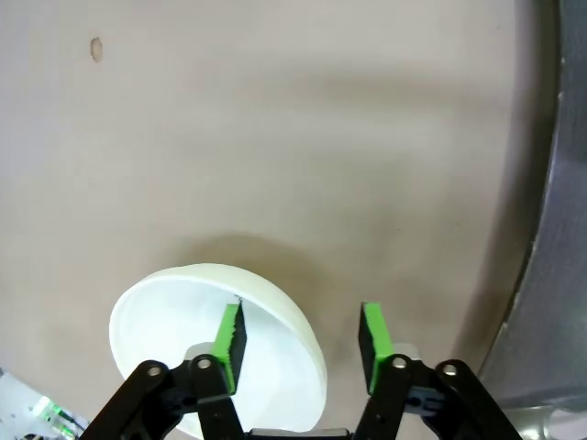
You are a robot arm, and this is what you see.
Query: I'd like to know the distance between the spot at [492, 405] and the spot at [295, 151]. I need it in cm. A rough figure will do. Format: JSON
Result: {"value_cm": 13}
Query: distance camera the spot at [575, 205]
I need it in cm. A rough figure will do. Format: JSON
Result: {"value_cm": 13}
Query: How far off is the spot at [363, 34] from whoever took this picture in cm? A rough figure will do. Format: JSON
Result: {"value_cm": 13}
Query: Guess how far the spot at [352, 415] is from the lens. I need it in cm. A rough figure will do. Format: JSON
Result: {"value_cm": 20}
